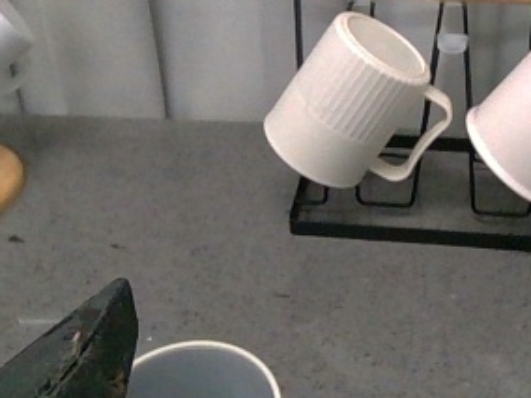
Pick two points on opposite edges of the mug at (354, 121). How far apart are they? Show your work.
Actual size ≈ 11.5 cm
Edge pixels: (311, 179), (412, 45)
Size in pixels = √((412 − 311)² + (179 − 45)²) = 168 px
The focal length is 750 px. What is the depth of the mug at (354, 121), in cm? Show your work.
Distance from the camera = focal length × actual size ÷ size in pixels = 750 × 11.5 ÷ 168 = 51.3 cm
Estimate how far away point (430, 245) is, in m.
0.55
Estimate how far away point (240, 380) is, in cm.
34.7
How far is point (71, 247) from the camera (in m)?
0.55
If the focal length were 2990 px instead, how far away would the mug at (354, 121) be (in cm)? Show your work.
Distance from the camera = focal length × actual size ÷ size in pixels = 2990 × 11.5 ÷ 168 = 204.7 cm
